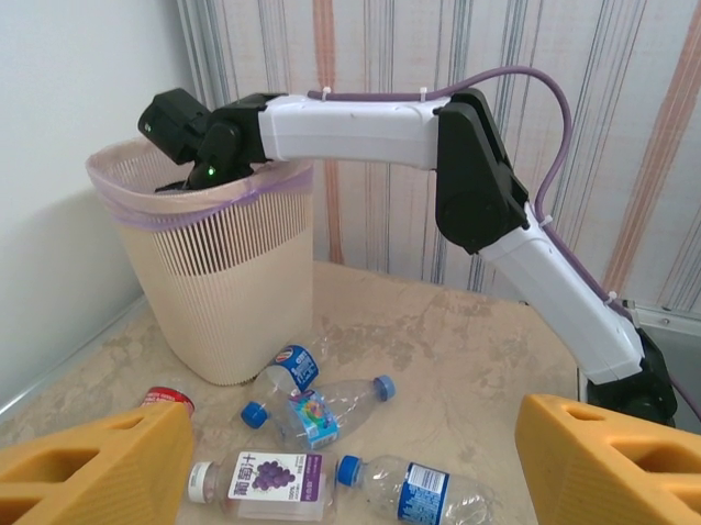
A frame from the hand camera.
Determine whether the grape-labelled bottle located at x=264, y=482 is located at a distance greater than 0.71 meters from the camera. No
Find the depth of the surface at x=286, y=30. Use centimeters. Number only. 72.9
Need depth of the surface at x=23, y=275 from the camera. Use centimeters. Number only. 65.2
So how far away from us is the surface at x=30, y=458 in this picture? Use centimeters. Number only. 6.8
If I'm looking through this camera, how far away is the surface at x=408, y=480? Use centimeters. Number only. 42.9
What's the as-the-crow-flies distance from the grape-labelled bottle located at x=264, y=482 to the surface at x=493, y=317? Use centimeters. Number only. 44.5
